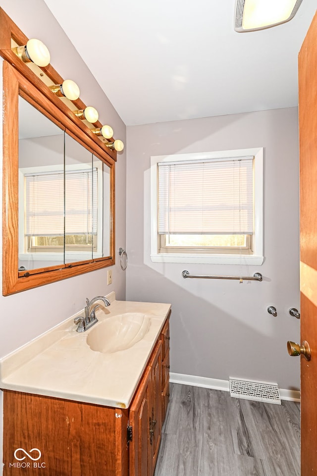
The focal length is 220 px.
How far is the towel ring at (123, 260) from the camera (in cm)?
198.4
